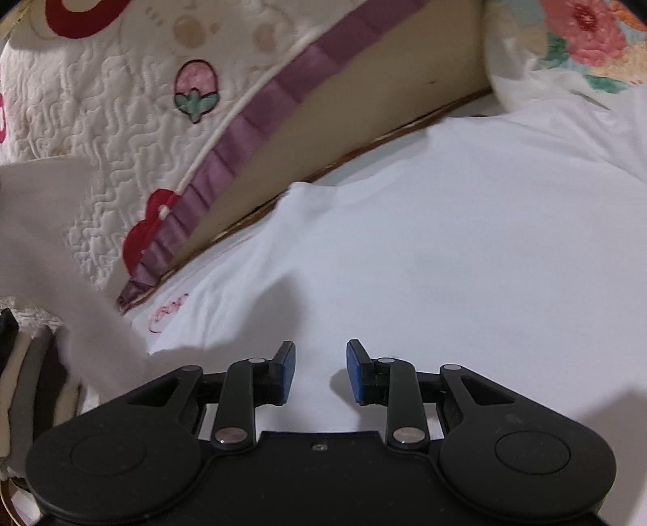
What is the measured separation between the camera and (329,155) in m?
0.373

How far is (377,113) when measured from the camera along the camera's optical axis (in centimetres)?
33.5

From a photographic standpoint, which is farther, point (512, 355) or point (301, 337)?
point (301, 337)

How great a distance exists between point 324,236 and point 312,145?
0.154 m

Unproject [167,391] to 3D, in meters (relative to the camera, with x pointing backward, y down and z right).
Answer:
(-0.079, 0.034, -0.046)

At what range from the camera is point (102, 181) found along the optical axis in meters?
0.339

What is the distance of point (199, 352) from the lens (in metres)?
0.272

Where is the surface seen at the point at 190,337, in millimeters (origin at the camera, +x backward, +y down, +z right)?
(-290, 59, -133)

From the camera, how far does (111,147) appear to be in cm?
31.0

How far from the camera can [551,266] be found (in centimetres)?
14.6

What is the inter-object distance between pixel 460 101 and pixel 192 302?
1.385 ft

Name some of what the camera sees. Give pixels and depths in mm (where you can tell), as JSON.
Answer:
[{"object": "purple ruffle", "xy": [242, 129], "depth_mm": 322}, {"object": "beige cloth", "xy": [52, 251]}, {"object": "cream quilted bedcover", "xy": [121, 113], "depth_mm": 282}, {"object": "white garment", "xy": [424, 242], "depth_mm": 212}]

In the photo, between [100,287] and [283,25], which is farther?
[100,287]

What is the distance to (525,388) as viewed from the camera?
0.122 meters

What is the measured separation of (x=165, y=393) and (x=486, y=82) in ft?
1.530

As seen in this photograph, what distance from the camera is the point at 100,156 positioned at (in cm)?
31.5

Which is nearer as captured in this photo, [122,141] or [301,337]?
[301,337]

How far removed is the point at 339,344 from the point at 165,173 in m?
0.328
